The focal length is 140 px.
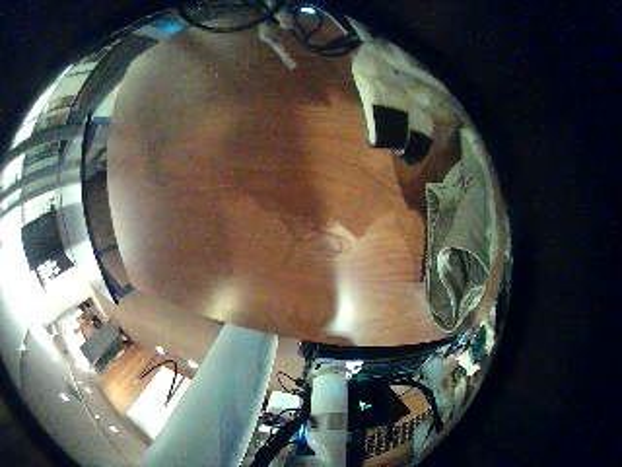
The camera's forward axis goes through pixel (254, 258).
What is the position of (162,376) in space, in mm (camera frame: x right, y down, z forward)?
(-2466, 3205, 2830)

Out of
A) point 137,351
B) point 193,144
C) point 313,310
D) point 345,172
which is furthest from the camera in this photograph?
point 137,351

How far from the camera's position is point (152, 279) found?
0.254 m

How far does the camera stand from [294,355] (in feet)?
4.549

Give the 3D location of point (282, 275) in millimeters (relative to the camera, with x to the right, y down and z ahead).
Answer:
(35, 19, 167)

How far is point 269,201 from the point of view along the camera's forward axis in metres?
0.139

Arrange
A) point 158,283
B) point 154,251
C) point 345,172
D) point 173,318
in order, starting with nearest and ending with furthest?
point 345,172, point 154,251, point 158,283, point 173,318

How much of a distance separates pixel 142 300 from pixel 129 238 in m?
2.243

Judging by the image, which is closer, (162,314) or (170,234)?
(170,234)

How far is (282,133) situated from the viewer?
0.107 metres

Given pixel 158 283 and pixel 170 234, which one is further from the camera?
pixel 158 283

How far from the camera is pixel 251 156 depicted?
0.125 m

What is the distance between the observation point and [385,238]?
0.379 ft

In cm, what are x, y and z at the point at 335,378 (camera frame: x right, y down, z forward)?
(20.1, 29.2, 25.9)

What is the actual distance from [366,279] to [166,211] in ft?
0.881

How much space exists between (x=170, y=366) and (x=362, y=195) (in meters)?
4.686

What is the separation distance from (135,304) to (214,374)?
2.254 m

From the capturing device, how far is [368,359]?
0.252 meters

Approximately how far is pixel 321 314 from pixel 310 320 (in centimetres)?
1.9

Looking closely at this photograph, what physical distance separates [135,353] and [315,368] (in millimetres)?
5441

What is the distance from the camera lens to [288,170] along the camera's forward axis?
12.1 cm

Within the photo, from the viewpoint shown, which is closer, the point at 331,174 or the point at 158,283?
the point at 331,174

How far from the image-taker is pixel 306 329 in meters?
0.193
